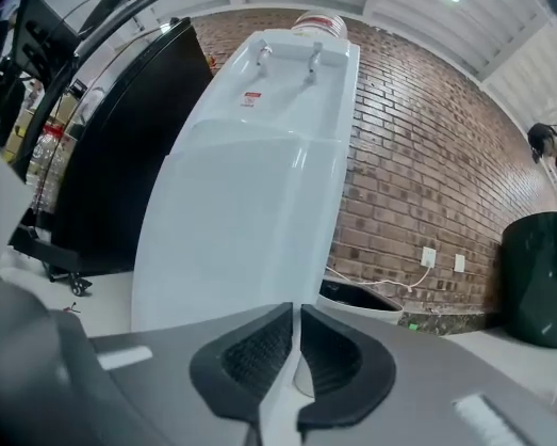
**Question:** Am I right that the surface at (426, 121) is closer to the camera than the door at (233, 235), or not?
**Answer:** no

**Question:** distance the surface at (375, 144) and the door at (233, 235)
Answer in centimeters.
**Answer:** Somewhere around 77.0 cm.

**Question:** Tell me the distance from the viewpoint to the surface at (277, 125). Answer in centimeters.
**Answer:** Around 26.6 cm.

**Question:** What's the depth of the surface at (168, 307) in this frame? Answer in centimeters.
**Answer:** 18.0 cm, roughly.

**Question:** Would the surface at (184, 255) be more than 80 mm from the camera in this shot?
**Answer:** yes

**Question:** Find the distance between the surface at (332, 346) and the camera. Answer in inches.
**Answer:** Maybe 2.6 in.

